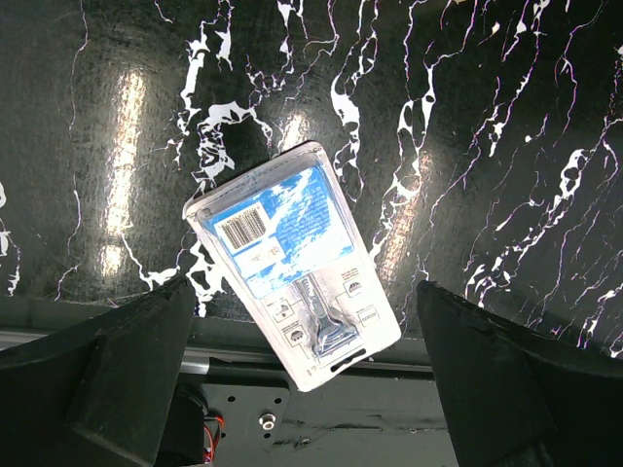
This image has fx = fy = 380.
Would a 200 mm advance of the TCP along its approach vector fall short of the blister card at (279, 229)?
No.
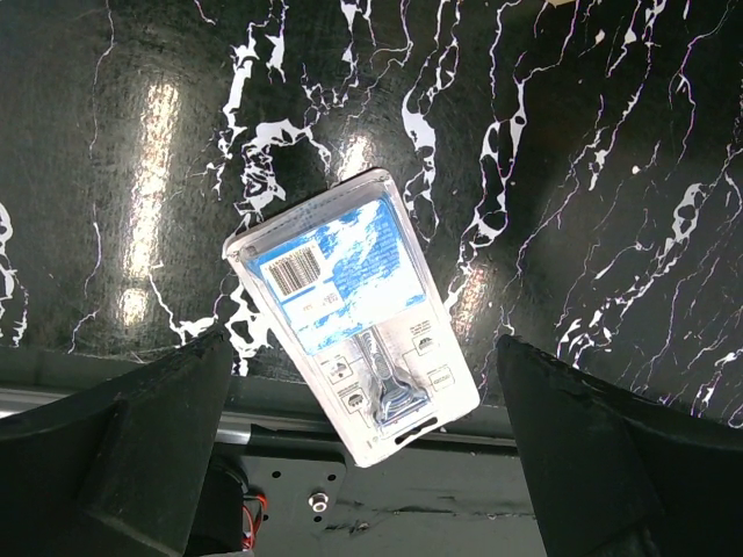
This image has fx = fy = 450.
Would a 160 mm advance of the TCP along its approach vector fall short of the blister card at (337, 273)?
No.
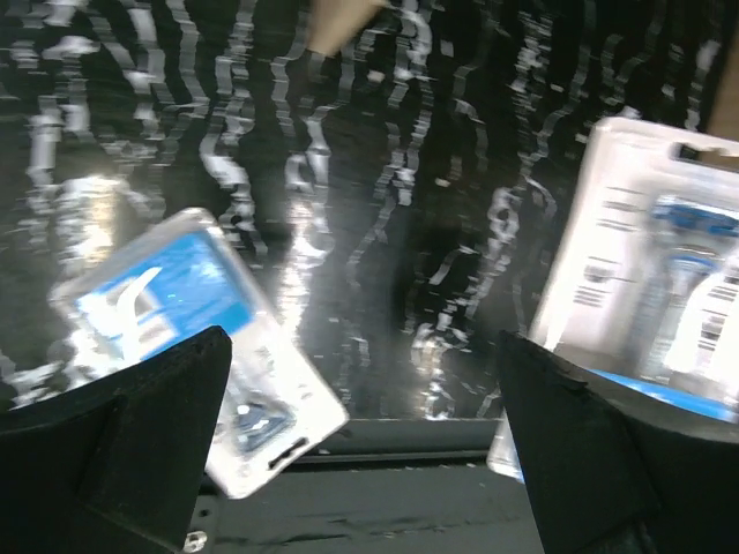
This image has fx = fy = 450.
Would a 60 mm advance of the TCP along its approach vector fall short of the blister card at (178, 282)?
Yes.
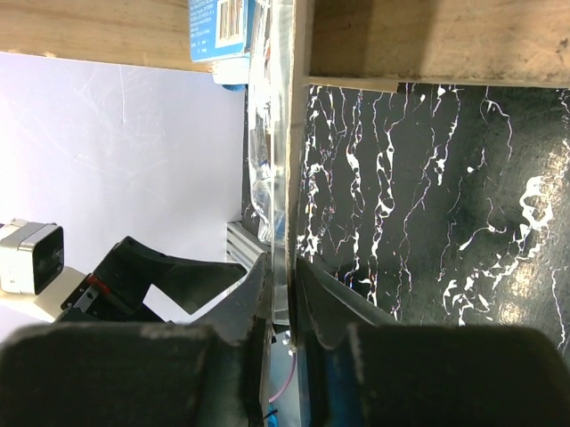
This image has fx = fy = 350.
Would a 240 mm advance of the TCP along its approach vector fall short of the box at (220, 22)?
No.
